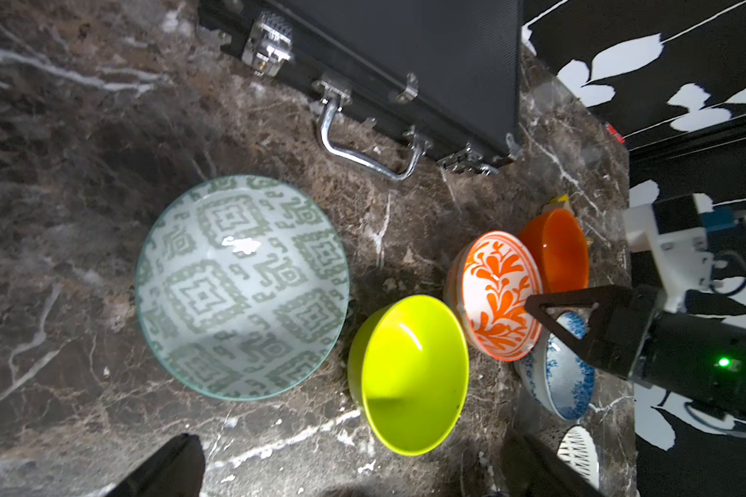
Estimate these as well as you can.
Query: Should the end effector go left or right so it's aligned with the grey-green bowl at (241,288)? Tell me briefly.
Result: Pretty sure it's left.
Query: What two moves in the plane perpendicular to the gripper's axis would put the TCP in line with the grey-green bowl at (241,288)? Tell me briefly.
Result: Move the gripper 3.0 inches left and 0.8 inches down.
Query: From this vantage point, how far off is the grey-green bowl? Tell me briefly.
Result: 8.5 inches from the camera.
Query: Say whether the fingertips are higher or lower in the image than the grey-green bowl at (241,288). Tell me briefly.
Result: In the image, the fingertips appear lower than the grey-green bowl at (241,288).
